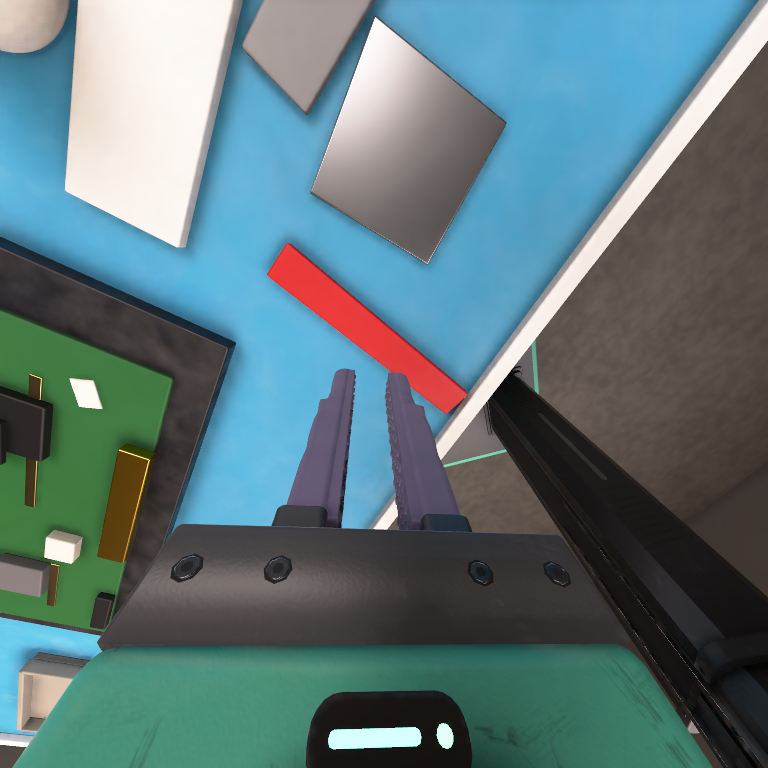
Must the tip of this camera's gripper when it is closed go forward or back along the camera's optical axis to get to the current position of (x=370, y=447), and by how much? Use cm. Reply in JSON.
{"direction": "forward", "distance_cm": 16.9}

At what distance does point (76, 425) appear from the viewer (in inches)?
11.06

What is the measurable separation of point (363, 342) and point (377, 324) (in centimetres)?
2.2

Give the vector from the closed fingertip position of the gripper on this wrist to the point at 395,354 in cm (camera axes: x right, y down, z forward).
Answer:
(1.9, -2.8, 10.9)

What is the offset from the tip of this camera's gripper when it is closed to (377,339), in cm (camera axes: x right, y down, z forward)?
(0.2, -4.2, 10.2)

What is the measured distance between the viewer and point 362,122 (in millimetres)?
205

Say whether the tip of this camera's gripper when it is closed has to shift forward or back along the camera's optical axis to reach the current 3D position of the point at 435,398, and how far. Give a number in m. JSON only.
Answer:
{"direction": "forward", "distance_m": 0.132}

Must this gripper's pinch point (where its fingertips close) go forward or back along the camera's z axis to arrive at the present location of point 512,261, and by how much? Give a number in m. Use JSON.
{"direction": "forward", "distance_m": 0.087}

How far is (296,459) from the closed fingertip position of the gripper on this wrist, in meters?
0.216

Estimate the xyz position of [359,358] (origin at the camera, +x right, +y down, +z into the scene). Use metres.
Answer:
(-0.025, -0.026, 0.288)

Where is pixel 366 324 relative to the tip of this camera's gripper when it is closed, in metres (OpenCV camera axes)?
(-0.008, -0.055, 0.096)

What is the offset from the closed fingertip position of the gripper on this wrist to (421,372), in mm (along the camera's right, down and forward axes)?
(45, -11, 119)

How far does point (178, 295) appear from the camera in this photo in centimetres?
25.6

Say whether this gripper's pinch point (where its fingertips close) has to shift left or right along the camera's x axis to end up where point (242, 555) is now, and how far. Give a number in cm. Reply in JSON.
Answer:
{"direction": "left", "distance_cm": 1.8}

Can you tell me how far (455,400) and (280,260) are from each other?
0.211m

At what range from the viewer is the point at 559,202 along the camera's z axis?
0.236m

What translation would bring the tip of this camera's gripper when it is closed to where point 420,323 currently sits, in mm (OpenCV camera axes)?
(43, -58, 107)

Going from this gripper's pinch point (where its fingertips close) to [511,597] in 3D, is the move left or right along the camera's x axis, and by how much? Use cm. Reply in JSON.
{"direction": "right", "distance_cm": 3.0}

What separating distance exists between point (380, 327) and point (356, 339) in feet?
0.083

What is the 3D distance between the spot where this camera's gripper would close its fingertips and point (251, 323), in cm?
16.4
